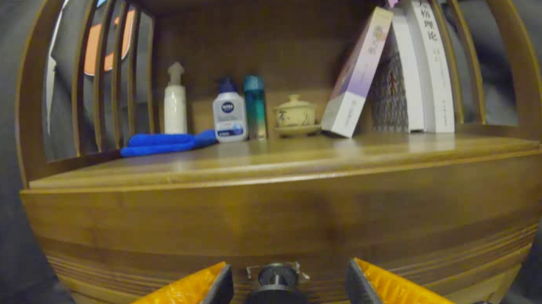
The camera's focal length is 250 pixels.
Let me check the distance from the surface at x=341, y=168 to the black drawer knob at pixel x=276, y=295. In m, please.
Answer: 0.099
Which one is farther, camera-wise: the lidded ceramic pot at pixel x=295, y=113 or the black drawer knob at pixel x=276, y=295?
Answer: lidded ceramic pot
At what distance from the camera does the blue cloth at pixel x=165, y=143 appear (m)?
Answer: 0.394
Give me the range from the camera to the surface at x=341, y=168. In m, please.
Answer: 0.157
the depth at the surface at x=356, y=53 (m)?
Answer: 0.353
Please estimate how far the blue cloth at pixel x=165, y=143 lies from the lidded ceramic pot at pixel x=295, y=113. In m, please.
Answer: 0.232
